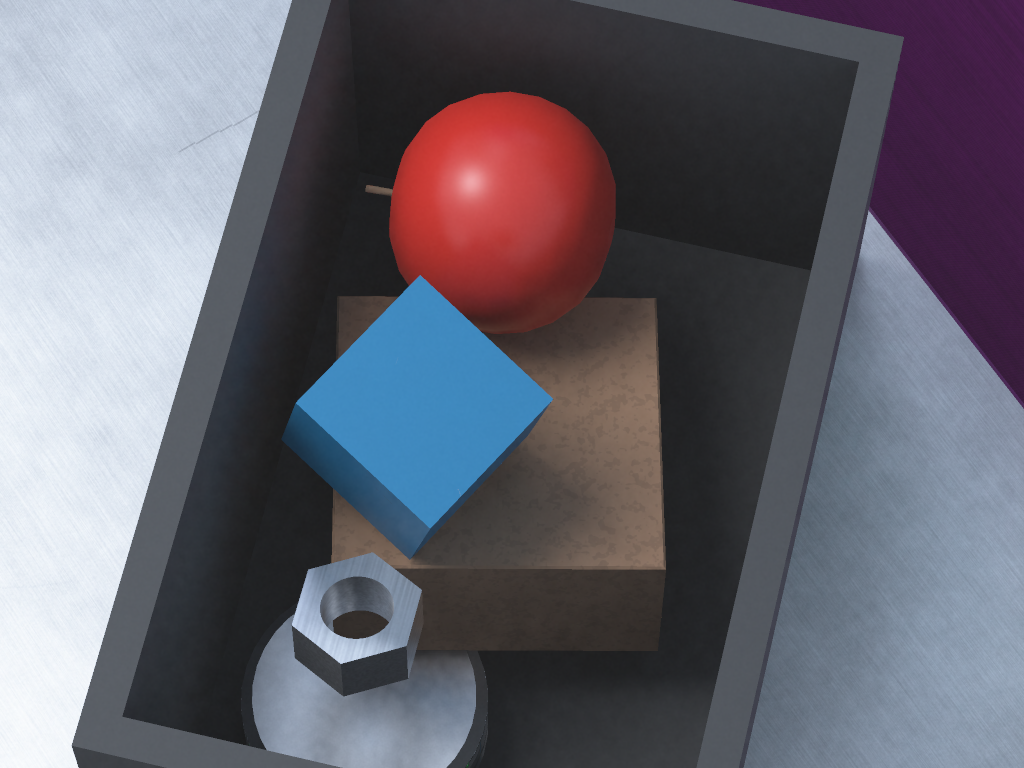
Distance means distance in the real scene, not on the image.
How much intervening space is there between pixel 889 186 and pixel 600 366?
753 millimetres

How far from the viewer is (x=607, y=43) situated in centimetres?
133.2

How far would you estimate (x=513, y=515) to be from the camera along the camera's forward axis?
52.09 inches

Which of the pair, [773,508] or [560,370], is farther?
[560,370]

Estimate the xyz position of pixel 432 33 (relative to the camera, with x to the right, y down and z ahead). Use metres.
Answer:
(-0.027, -0.120, 1.355)

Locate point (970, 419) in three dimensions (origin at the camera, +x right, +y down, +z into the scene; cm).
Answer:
(16.7, 1.3, 143.6)

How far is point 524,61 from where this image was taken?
4.456 ft

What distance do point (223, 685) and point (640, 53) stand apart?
268mm

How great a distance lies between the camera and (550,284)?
131.7 cm

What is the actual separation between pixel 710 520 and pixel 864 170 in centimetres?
18.2

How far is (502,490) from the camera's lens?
4.359ft

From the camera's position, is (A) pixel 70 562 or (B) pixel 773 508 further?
(A) pixel 70 562

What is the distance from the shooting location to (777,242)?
144.1 centimetres

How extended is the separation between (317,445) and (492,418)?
0.060 metres

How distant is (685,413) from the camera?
1433 mm

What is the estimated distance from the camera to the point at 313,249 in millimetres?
1396

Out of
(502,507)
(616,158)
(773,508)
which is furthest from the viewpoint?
(616,158)

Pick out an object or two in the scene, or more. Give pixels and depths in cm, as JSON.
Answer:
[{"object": "cube", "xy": [414, 417], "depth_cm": 126.3}]
